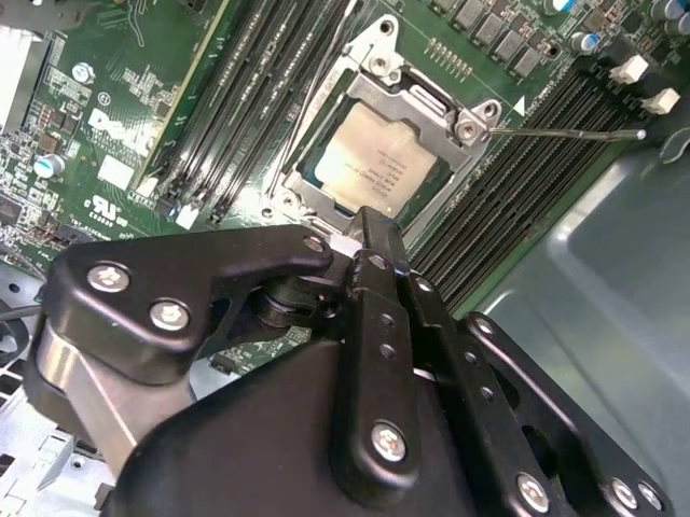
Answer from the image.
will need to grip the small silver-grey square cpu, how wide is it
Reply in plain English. From the image, the width of the small silver-grey square cpu is estimated at 1.7 inches.
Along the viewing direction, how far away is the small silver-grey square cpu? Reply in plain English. In camera coordinates, the small silver-grey square cpu has a depth of 7.3 inches.
